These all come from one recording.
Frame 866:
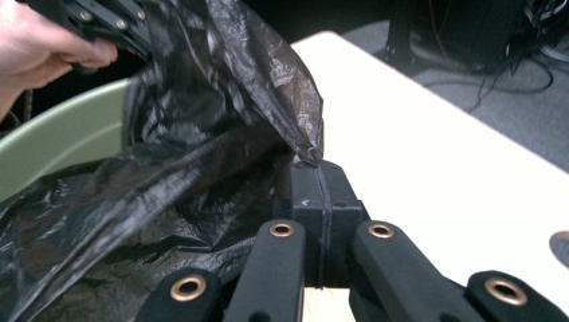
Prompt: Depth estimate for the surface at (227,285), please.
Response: Approximately 6.1 cm

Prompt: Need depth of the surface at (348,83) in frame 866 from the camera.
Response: Approximately 50.9 cm

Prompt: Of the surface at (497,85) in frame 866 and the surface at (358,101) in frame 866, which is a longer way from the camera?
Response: The surface at (497,85) in frame 866

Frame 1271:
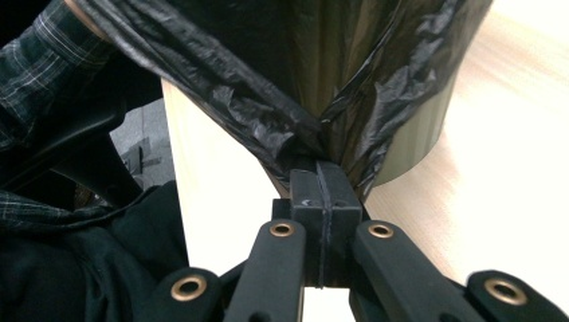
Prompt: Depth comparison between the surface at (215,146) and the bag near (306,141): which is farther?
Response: The surface at (215,146)

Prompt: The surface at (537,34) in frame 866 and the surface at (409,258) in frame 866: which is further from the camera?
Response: The surface at (537,34) in frame 866

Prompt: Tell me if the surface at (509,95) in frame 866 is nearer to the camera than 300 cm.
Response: Yes

